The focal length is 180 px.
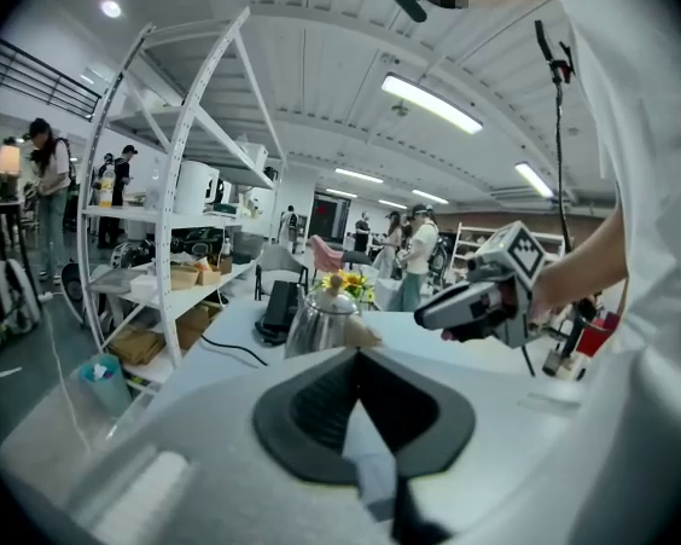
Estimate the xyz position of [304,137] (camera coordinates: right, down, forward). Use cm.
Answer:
(-77.6, -277.7, 316.8)

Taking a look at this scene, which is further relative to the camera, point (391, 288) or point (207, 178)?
point (391, 288)

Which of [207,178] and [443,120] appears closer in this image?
[207,178]

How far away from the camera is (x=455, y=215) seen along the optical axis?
4.927 meters

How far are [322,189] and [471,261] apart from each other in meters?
5.021

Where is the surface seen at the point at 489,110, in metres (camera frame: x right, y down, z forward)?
(1.578, -1.713, 1.135)

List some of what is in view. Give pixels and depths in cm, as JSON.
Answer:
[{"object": "kettle", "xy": [319, 320], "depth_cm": 28.1}]

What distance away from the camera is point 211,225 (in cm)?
82.2

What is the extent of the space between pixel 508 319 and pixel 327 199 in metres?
5.045

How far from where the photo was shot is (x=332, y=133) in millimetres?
2646

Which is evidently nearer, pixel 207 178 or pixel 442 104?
pixel 207 178

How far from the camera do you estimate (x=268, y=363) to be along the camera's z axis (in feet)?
1.248

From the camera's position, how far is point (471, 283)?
9.16 inches

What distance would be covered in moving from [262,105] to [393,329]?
1595mm

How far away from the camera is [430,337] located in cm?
59.6

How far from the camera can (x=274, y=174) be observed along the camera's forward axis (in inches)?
78.27

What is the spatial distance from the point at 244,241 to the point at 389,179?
4051 millimetres

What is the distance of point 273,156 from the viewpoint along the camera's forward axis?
195.7 cm
